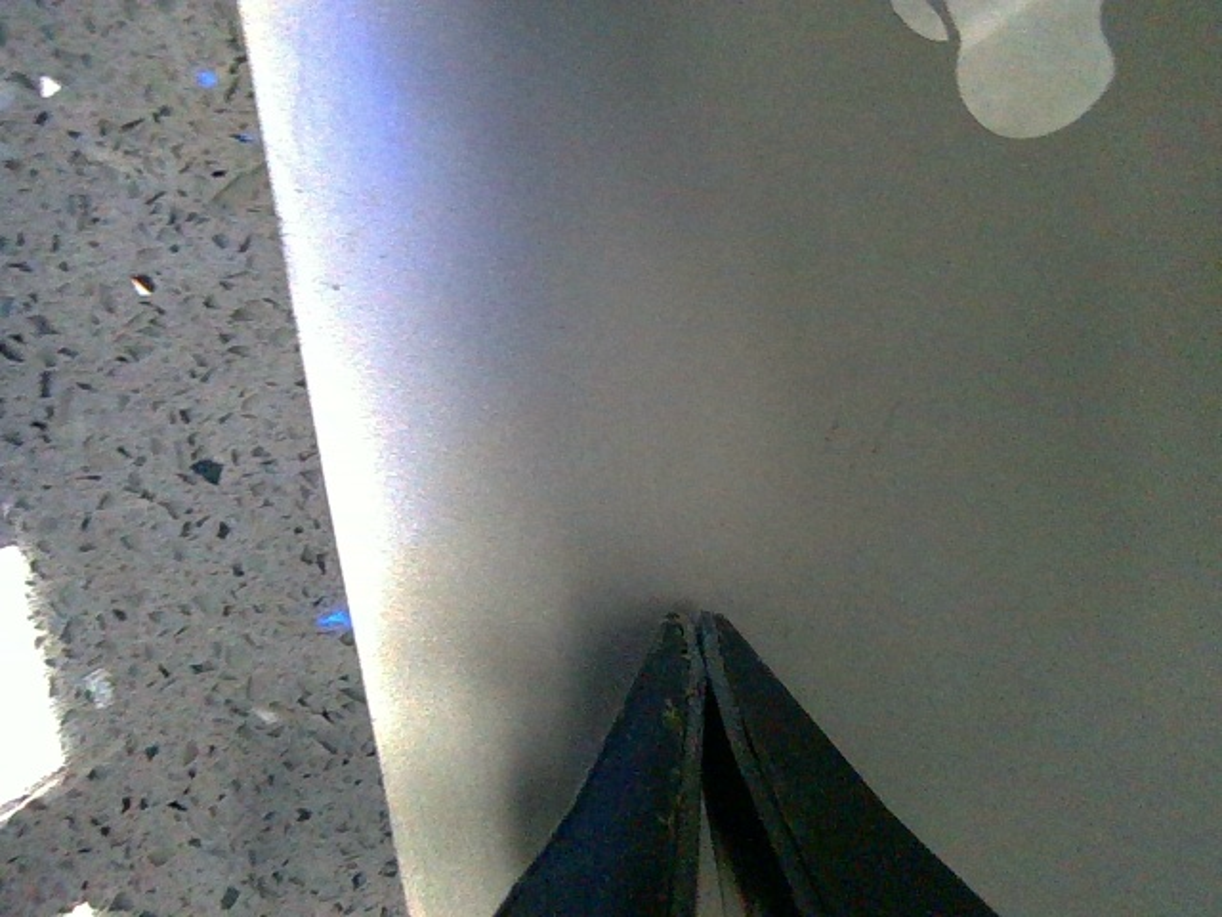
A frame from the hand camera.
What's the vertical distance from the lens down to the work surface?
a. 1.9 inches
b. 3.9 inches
b. 3.9 inches
